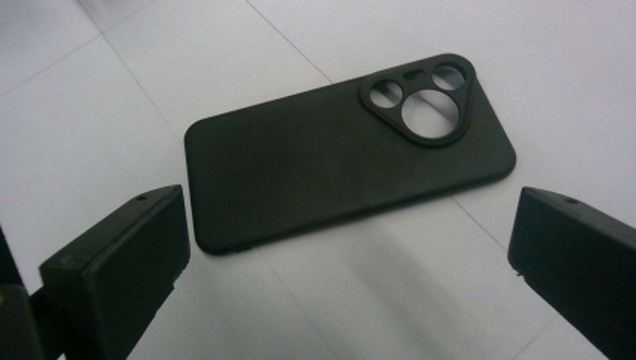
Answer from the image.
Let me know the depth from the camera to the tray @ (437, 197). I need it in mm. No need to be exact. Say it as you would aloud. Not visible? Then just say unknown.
unknown
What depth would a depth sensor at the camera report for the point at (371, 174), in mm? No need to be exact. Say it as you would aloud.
One hundred sixty-three millimetres
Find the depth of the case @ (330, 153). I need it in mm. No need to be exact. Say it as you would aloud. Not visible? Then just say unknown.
One hundred sixty-eight millimetres
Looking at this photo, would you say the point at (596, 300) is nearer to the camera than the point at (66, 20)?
Yes
